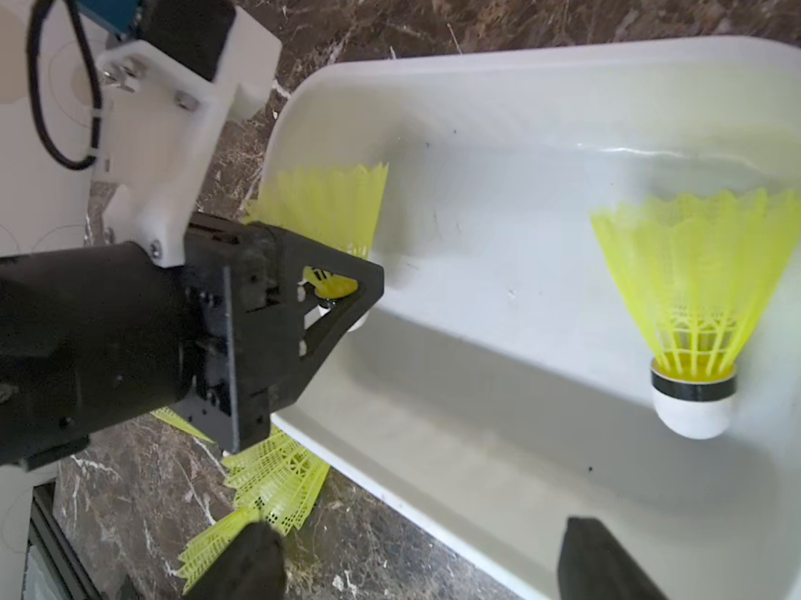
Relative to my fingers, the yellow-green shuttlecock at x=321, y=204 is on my left.
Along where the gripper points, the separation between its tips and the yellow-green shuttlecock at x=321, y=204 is 14.7 centimetres.
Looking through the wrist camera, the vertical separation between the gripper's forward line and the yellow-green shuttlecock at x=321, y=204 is 1.5 centimetres up.
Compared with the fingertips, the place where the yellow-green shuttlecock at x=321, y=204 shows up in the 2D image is higher.
